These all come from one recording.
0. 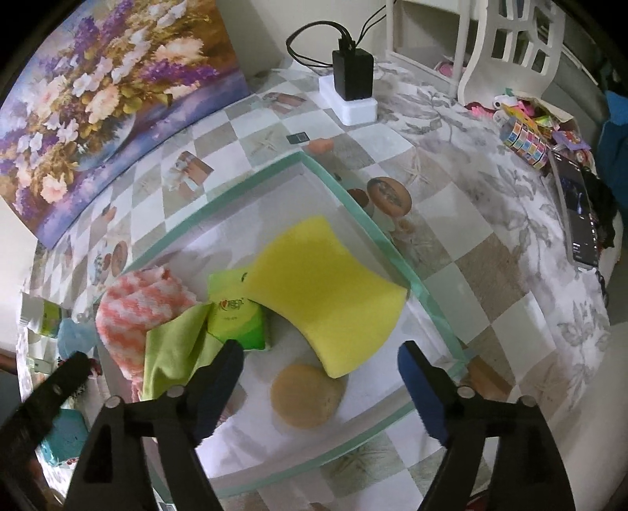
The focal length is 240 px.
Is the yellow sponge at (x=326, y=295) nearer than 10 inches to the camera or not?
Yes
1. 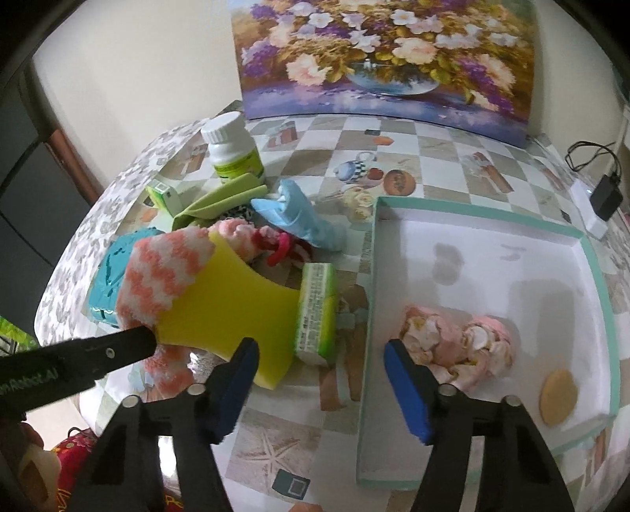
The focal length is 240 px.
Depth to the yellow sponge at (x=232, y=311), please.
That's 5.4 inches.
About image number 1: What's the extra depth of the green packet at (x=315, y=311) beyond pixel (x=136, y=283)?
I'd say 1.6 inches.
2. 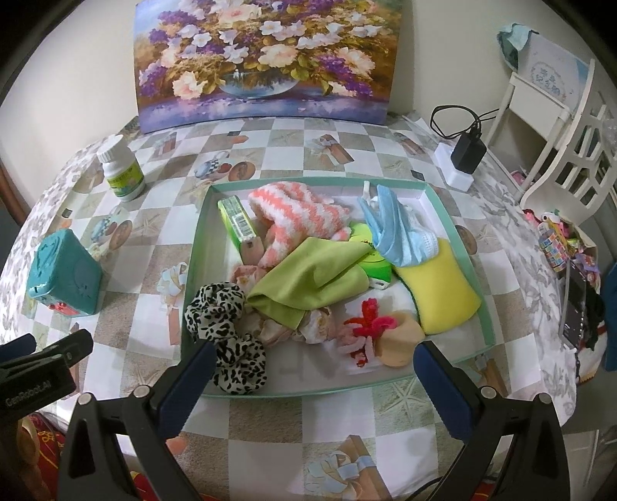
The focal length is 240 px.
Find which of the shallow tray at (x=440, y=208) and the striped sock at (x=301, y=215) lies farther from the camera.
The shallow tray lies farther out.
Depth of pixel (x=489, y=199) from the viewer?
Depth: 13.8 inches.
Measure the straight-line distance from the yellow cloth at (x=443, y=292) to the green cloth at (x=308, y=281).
About 5.1 inches.
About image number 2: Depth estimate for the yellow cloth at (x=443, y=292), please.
About 8.0 inches from the camera.
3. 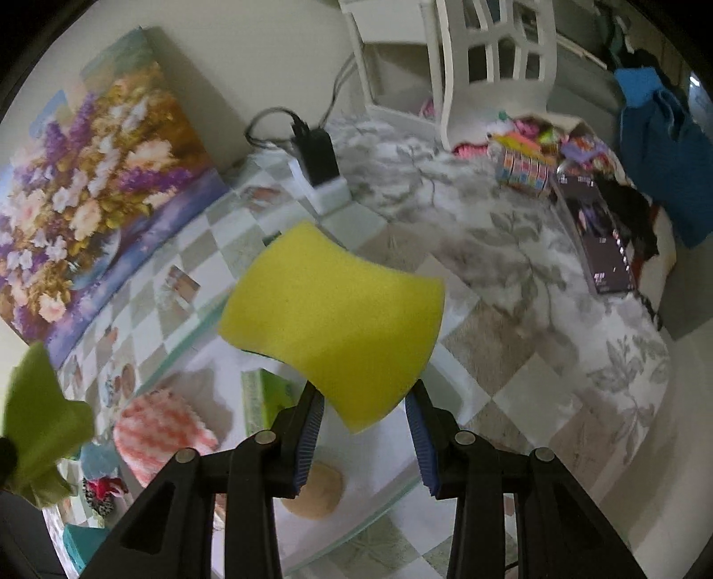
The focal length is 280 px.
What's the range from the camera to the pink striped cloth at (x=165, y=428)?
I'd estimate 7.0 inches.
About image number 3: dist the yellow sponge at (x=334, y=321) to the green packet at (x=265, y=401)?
Just about 4.1 inches.
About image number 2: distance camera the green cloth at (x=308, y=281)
7.3 inches.
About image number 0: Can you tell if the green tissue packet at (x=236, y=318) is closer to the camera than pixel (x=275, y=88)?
Yes
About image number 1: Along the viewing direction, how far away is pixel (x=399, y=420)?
Depth: 5.6 inches.
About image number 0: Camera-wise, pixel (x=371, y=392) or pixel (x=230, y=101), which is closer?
Pixel (x=371, y=392) is nearer.
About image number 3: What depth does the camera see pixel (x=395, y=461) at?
Somewhere near 7.2 inches.
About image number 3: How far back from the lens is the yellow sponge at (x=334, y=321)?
4.4 inches.
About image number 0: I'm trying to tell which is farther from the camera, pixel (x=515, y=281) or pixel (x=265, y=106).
My answer is pixel (x=265, y=106).
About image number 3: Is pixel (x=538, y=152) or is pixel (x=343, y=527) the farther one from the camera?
Looks like pixel (x=538, y=152).
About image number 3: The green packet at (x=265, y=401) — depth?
About 7.0 inches from the camera.
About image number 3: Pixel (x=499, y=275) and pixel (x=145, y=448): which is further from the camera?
Looks like pixel (x=499, y=275).
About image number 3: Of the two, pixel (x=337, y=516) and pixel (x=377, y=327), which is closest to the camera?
Pixel (x=377, y=327).
